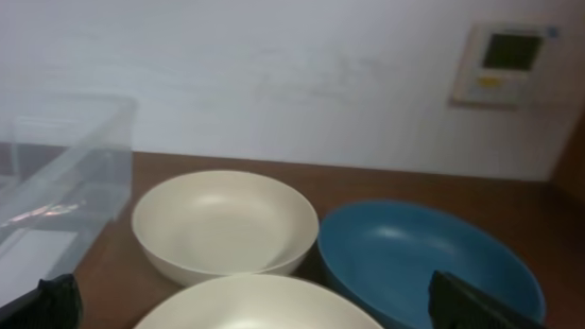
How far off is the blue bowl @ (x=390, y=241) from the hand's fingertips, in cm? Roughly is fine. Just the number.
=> 37
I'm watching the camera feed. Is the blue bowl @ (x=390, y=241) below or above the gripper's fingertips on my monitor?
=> above
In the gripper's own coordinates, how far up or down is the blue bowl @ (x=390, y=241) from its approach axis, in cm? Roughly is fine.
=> down by 18
